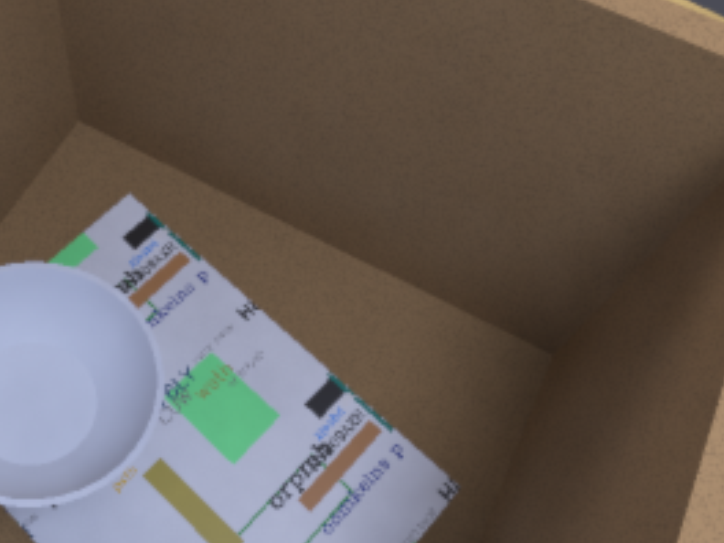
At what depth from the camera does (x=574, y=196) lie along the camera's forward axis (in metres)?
0.372

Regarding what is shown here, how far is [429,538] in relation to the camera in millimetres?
434

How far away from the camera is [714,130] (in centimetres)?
31.6

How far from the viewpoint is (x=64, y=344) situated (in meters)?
0.424

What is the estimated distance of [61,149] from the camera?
0.485 meters

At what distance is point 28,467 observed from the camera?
39.2 cm

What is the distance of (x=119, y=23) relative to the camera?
40.2 cm
